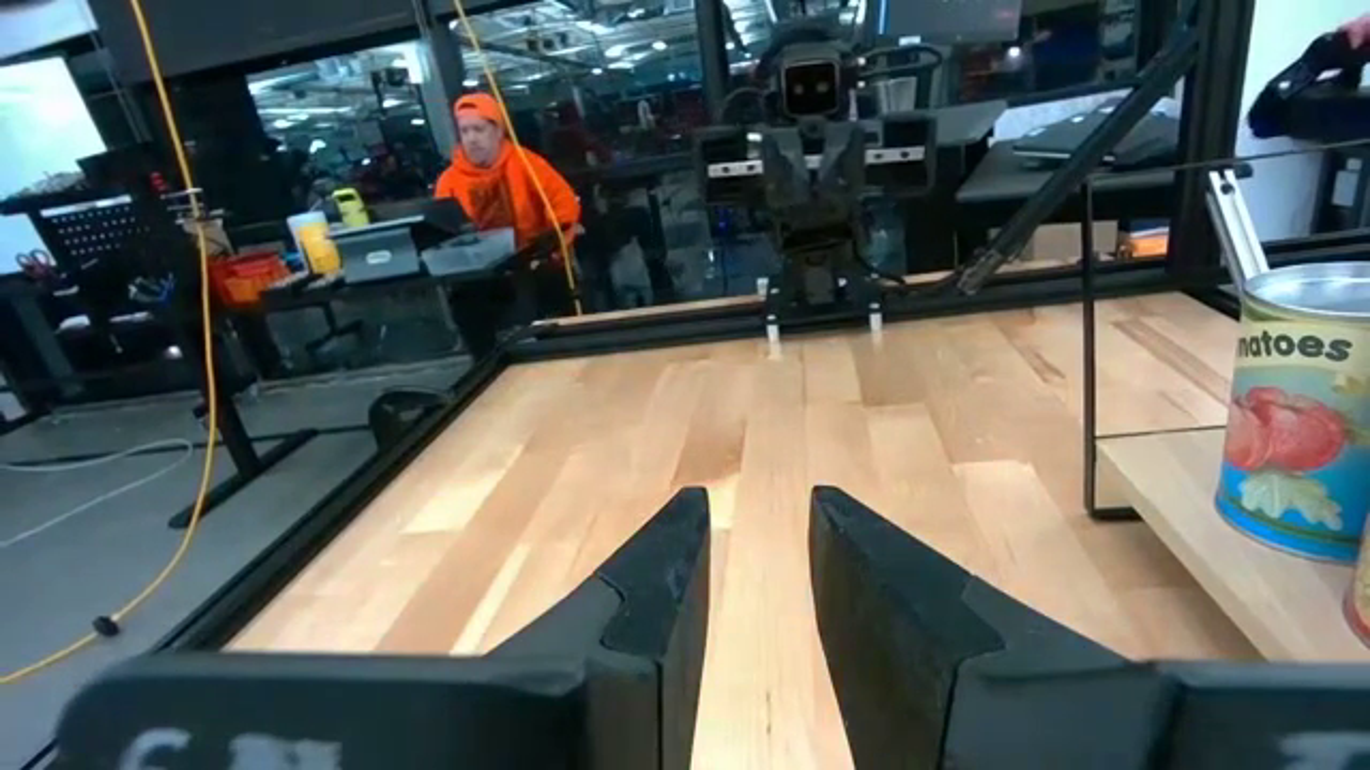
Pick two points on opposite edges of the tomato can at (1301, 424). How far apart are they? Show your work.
Actual size ≈ 11.5 cm
Endpoints: (1287, 552), (1319, 263)
Size in the image = √((1319 - 1287)² + (552 - 263)²) = 291 px
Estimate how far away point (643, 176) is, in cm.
342.9
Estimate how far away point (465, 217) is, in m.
2.223
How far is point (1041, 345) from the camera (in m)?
0.614
